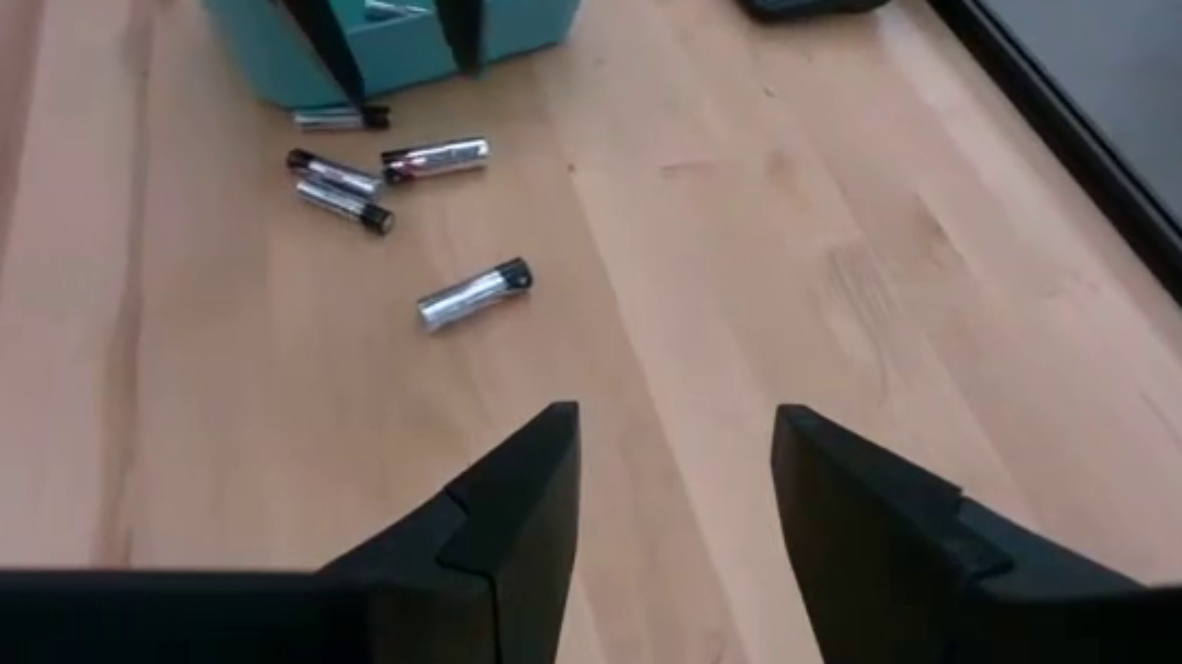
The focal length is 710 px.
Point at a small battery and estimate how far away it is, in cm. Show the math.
Location: (505, 280)
Edge pixels: (422, 316), (530, 270)
Size in the image = √((530 - 422)² + (316 - 270)²) = 117 px
Physical size ≈ 4.9 cm
Depth = focal length × physical size / size in the image = 710 × 4.9 / 117 = 29.7 cm
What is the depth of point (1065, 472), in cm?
30.6
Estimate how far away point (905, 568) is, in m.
0.07
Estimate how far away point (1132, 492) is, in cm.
30.7
